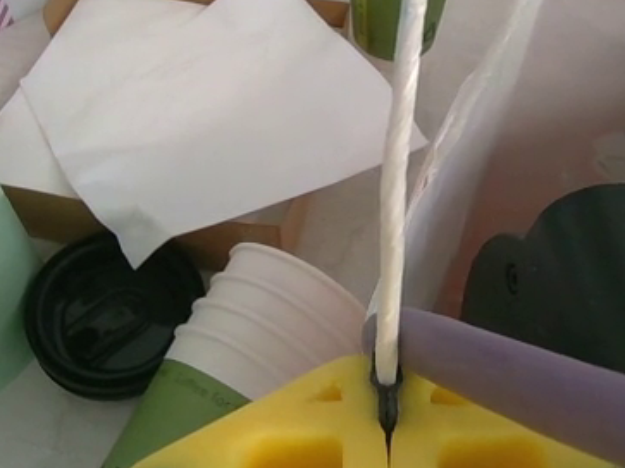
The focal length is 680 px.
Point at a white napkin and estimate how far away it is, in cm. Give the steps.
Position in the image: (183, 124)
Opposite edges: (54, 152), (336, 36)
Size in the image = sqrt((336 - 54)**2 + (152 - 36)**2) = 305 px
True size ~ 19.6 cm
Distance from the camera = focal length * true size / size in the image = 680 * 19.6 / 305 = 43.7 cm
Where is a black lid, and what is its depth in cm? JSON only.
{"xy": [104, 315], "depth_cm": 36.5}
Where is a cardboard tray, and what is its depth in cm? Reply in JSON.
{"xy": [54, 219], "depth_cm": 38.8}
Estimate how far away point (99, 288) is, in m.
0.372
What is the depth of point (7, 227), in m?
0.334
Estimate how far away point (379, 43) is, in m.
0.518
